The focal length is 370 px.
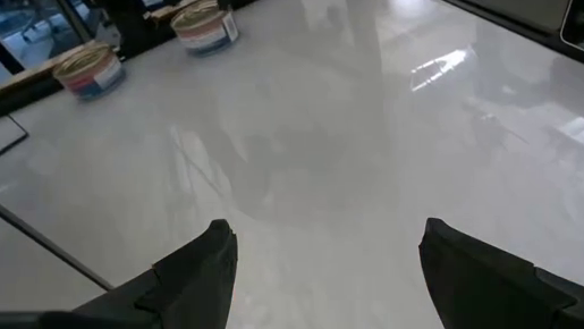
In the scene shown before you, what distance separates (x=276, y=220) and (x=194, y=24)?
0.323 meters

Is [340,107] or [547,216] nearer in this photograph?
[547,216]

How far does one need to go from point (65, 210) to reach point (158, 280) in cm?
33.9

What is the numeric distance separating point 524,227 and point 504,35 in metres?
0.215

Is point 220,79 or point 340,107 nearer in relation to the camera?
point 340,107

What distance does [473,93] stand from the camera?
29.7 cm

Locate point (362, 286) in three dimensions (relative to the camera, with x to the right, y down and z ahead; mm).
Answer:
(41, 71, 210)

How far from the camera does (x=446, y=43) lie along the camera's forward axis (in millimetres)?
358

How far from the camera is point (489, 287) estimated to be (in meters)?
0.072

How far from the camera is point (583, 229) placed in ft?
0.640

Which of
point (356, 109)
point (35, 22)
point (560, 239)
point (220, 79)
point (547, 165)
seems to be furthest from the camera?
point (35, 22)

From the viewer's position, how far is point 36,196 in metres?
0.380

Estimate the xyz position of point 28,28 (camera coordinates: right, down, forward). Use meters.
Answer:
(-2.513, -1.293, 3.527)

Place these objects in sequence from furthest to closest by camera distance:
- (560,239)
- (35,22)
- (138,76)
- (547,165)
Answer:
(35,22) > (138,76) > (547,165) > (560,239)

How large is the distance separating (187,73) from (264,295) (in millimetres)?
343

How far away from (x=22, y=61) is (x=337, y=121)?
3.813m

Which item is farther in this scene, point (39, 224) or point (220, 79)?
point (220, 79)

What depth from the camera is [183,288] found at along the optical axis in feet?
0.218

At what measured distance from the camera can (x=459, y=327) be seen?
83 millimetres

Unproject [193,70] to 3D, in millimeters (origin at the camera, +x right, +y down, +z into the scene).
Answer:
(-127, -121, 478)

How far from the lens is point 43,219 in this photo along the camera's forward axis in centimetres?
34.7

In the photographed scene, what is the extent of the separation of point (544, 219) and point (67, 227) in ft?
1.209

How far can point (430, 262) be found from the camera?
3.83 inches
